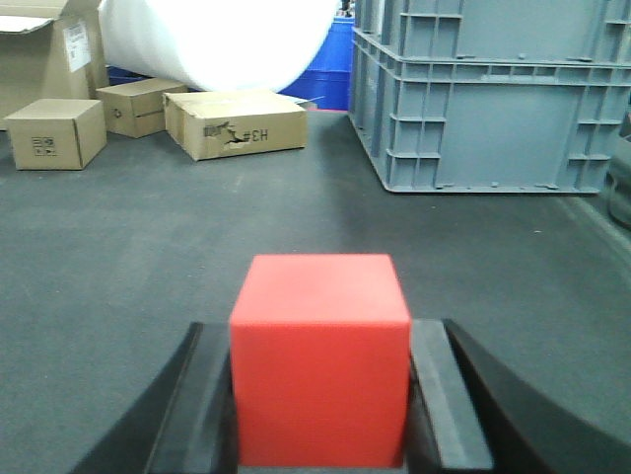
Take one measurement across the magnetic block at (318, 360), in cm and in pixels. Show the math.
Real span ~ 3.2 cm
Edge pixels: (232, 360), (408, 360)
Apparent span = 408 - 232 = 176 px
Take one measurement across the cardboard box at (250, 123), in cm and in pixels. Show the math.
Real span ~ 32.7 cm
Edge pixels: (166, 128), (305, 121)
Apparent span = sqrt((305 - 166)**2 + (128 - 121)**2) = 139 px
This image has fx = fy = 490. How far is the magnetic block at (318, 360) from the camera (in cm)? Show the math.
Distance from the camera = focal length * real span / apparent span = 490 * 3.2 / 176 = 8.9 cm
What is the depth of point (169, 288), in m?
0.601
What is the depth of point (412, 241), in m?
0.731
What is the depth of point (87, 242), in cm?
69.3
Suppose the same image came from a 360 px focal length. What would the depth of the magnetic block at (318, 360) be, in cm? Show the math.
Distance from the camera = focal length * real span / apparent span = 360 * 3.2 / 176 = 6.5 cm
